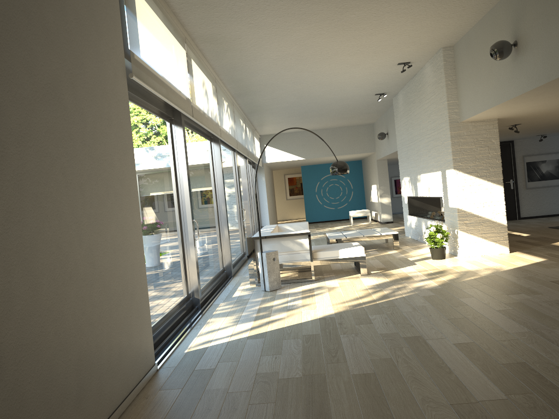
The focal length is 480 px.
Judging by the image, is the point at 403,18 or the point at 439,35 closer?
the point at 403,18

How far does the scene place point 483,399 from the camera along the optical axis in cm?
249

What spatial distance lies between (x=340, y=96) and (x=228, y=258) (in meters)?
4.52

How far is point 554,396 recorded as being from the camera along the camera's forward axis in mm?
2437

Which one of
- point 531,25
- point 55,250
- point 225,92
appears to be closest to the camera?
point 55,250

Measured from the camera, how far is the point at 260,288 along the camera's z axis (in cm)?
615

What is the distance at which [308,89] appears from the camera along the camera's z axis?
29.3 feet

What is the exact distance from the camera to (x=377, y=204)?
15.3m

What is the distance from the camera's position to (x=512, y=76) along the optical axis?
5187mm

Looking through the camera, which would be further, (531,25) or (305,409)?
(531,25)

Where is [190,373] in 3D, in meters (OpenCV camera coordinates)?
(-0.60, 1.16, 3.28)

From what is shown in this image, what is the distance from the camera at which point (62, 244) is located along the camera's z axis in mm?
2263

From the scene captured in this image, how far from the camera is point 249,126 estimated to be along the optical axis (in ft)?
39.5

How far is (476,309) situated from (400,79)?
224 inches

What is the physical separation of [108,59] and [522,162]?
11246 millimetres

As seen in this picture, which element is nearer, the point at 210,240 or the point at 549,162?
the point at 210,240

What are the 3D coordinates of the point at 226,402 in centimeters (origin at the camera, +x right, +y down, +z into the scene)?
(-30, 113, 276)

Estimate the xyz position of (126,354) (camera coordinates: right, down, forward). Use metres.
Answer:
(-0.92, 0.91, 2.90)

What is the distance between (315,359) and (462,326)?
1.25 metres

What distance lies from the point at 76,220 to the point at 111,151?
0.68 m

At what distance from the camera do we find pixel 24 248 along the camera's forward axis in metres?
1.96

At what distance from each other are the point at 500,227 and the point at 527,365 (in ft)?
14.8

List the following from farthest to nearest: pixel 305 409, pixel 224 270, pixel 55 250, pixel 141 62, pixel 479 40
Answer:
1. pixel 224 270
2. pixel 479 40
3. pixel 141 62
4. pixel 305 409
5. pixel 55 250
